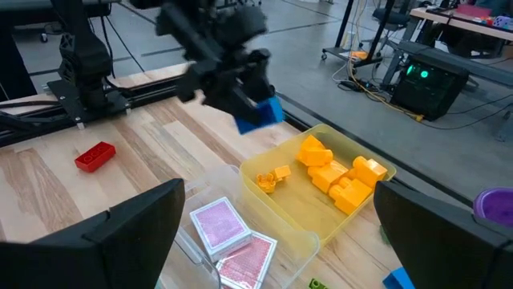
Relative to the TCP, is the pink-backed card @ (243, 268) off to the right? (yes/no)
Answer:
No.
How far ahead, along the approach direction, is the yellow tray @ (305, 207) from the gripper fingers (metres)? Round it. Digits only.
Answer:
0.32
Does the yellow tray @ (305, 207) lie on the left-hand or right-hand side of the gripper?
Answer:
right
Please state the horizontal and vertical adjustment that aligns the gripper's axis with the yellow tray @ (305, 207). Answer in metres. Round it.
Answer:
right by 0.08 and down by 0.22
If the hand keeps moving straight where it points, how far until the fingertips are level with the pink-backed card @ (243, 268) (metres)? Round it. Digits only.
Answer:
0.18
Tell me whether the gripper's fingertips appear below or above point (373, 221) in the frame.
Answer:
Above.
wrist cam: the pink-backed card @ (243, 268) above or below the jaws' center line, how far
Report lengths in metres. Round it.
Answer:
down by 0.23
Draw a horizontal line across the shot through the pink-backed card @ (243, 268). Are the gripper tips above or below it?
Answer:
Above.
